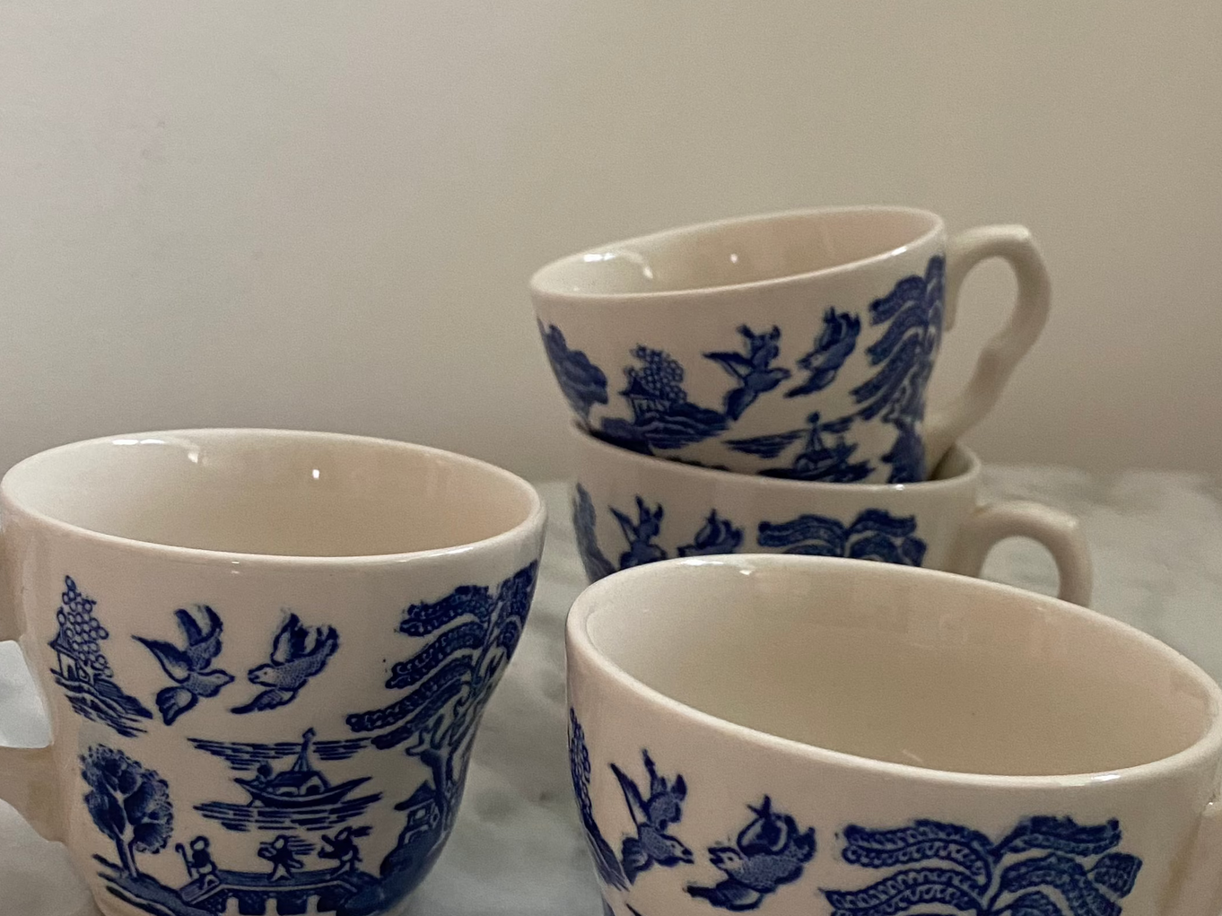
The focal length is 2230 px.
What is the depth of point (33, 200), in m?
0.57
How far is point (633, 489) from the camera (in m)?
0.42
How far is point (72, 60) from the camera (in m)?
0.57
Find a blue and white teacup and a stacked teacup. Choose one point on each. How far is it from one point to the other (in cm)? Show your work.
Blue and white teacup: at (915, 888), depth ≈ 27.2 cm
Stacked teacup: at (789, 392), depth ≈ 41.0 cm
Gap across the image ≈ 6.1 cm
Depth gap = 41.0 - 27.2 = 13.8 cm
Total distance = √(gap across the image² + depth gap²) = √(6.1² + 13.8²) = 15.1 cm
